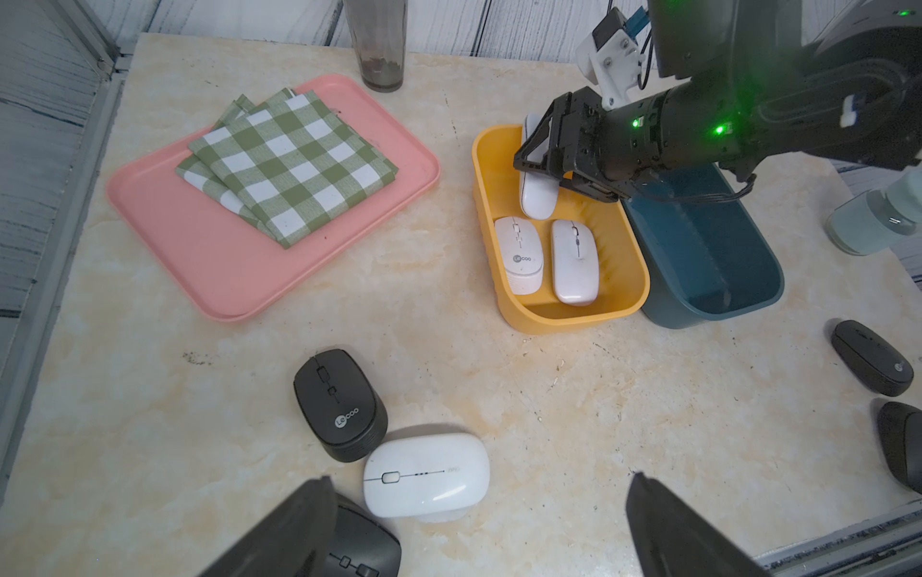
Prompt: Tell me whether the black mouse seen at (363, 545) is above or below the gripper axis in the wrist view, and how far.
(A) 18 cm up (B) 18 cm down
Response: (B) 18 cm down

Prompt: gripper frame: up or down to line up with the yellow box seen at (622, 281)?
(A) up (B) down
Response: (B) down

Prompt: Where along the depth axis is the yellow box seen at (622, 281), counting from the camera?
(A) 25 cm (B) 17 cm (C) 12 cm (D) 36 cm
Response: (D) 36 cm

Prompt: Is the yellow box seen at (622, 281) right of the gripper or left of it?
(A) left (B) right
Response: (B) right

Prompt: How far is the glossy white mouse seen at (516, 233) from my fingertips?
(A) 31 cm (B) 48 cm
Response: (A) 31 cm

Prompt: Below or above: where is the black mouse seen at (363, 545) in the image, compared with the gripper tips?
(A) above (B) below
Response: (B) below

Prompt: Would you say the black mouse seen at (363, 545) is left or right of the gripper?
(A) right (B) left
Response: (B) left

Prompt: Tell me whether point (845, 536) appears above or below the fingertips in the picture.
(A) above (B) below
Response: (B) below

